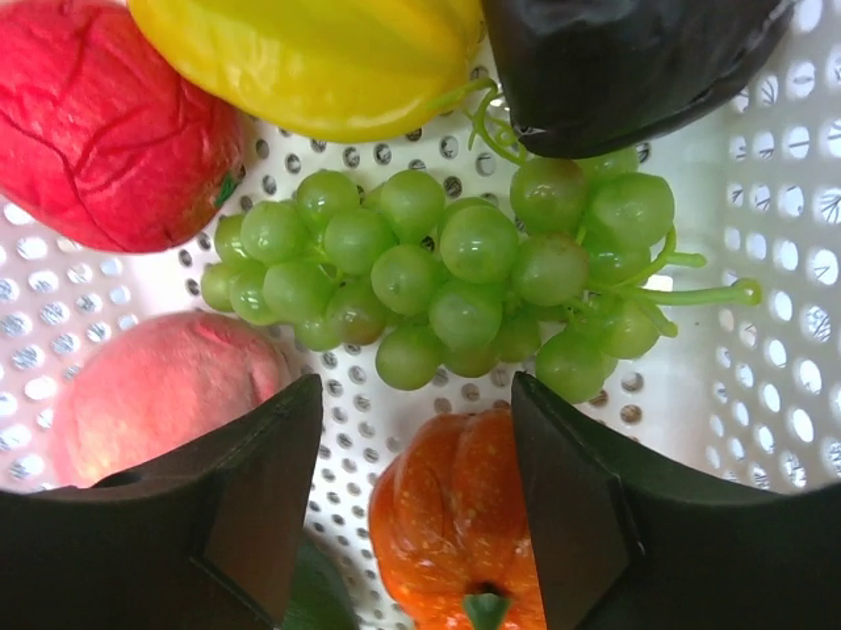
Query: The pink fruit @ (181, 374) sits on which side of the fingers, left or right?
Result: left
Query: left or right of the jaws: the white perforated basket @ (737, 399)
Result: right
Query: From the fingertips, how far forward (along the gripper axis) is the red fruit @ (118, 151)?
Result: around 30 mm
Query: Approach-axis distance from fingertips to the pink fruit @ (181, 374), please.
Result: around 5 mm
Query: My fingers vs the red fruit @ (118, 151): how far apart, left to right?
Result: 72 mm left
